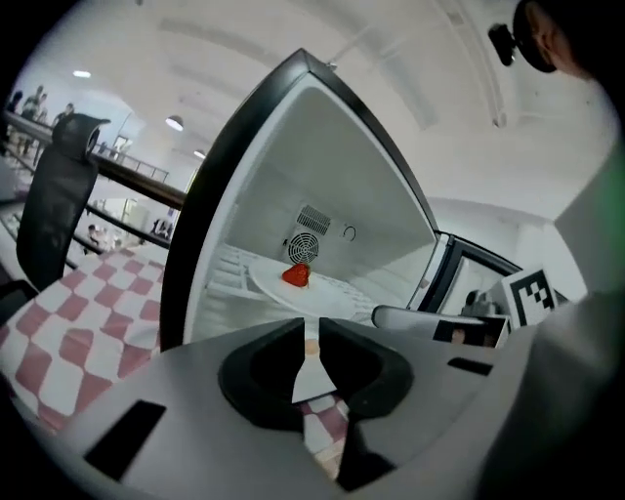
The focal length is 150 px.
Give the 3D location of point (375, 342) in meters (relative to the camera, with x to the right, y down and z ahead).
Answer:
(0.032, 0.047, 0.063)

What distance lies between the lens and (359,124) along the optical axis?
110mm

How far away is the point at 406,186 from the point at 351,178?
0.264 feet

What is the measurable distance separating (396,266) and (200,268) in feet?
1.22

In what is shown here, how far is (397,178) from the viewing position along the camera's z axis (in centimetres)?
15.6

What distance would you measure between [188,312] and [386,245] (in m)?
0.41

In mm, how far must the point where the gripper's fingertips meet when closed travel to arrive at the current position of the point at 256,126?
145

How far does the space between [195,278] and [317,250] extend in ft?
0.99

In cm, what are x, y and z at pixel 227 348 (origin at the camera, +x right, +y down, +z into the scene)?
(-4.0, 4.7, 5.6)

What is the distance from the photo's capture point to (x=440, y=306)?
0.24 meters

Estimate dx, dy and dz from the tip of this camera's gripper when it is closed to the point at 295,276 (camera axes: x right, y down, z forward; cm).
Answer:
(-3.1, -1.5, 8.8)

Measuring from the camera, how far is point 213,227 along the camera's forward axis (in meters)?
0.09

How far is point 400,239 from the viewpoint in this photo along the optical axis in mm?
334

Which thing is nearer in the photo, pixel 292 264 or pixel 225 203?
pixel 225 203

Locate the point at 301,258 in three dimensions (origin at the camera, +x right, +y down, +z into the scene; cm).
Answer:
(-2.6, 2.3, 35.2)

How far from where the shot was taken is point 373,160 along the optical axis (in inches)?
5.80

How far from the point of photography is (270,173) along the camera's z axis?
0.896ft

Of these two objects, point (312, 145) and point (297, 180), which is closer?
point (312, 145)

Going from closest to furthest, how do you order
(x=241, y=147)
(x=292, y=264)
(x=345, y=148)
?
(x=241, y=147) < (x=345, y=148) < (x=292, y=264)

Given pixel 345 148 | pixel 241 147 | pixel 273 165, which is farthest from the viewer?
pixel 273 165

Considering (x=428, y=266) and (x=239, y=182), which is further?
(x=428, y=266)

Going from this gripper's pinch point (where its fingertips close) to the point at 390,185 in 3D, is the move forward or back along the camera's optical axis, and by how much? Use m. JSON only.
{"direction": "forward", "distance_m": 0.067}

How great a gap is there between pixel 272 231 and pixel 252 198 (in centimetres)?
8.2

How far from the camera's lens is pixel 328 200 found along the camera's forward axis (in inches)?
13.58

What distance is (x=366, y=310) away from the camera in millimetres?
264

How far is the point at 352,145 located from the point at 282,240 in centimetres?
23.9

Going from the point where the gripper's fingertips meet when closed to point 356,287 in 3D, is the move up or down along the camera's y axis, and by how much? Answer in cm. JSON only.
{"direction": "down", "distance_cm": 5.7}
